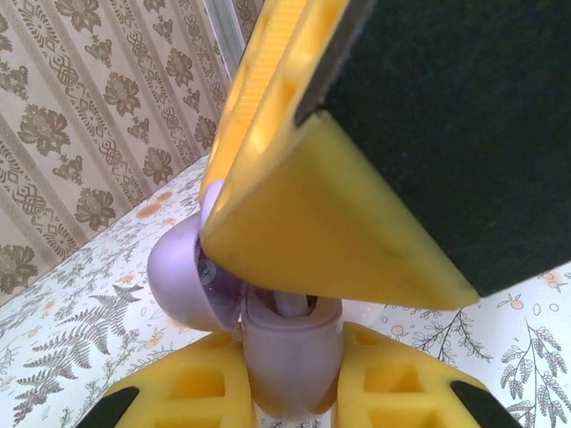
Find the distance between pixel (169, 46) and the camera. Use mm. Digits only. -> 676
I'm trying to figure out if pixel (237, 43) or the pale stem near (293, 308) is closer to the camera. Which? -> pale stem near (293, 308)
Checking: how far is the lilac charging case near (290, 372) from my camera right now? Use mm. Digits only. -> 65
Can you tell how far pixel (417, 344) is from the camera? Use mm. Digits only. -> 263
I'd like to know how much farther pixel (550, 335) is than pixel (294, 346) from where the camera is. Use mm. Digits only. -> 178
